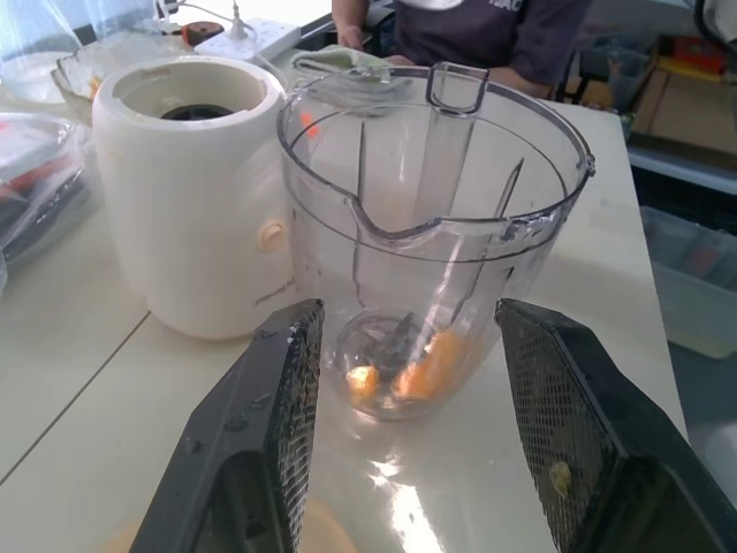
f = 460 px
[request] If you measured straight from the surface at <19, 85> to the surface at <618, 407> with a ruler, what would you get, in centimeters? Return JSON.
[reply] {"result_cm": 67.0}
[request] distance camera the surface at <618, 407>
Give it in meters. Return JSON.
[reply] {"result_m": 0.063}
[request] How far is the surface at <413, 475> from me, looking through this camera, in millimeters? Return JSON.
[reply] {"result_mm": 269}
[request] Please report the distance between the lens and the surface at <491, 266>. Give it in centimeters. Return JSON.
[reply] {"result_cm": 16.3}
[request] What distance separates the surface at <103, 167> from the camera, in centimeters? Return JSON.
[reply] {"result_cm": 25.0}
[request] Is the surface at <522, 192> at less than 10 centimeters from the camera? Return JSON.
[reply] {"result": false}
